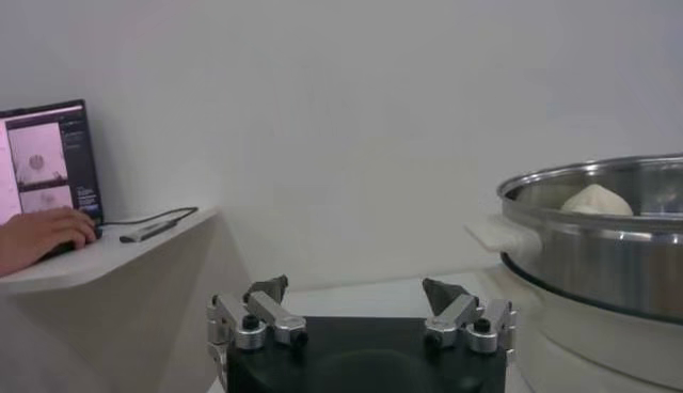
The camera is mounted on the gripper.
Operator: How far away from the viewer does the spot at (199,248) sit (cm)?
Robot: 76.6 centimeters
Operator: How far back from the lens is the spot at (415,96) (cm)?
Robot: 66.8 centimeters
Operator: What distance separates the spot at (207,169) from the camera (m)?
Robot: 0.729 meters
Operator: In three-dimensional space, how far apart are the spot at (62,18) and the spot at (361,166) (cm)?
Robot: 67.9 centimeters
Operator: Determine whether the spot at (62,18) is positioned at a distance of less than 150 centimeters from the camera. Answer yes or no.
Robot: Yes
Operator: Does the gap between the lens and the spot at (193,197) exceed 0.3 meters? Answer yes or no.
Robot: Yes
